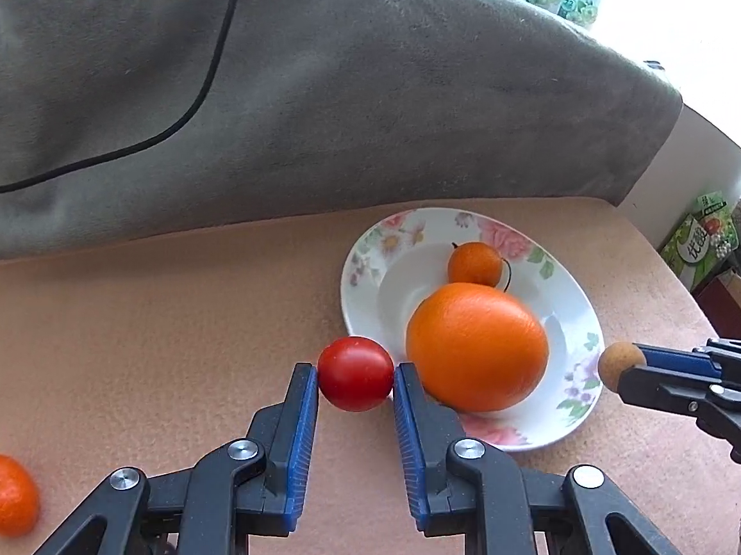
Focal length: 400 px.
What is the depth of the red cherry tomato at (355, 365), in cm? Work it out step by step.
Real size ≈ 2.4 cm
Endpoints: (351, 412), (358, 336)
Size in pixels = √((358 - 351)² + (412 - 336)²) = 76 px
Depth = focal length × real size / size in pixels = 400 × 2.4 / 76 = 12.6 cm
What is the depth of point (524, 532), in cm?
5.3
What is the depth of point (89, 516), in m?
0.052
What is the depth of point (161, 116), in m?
0.176
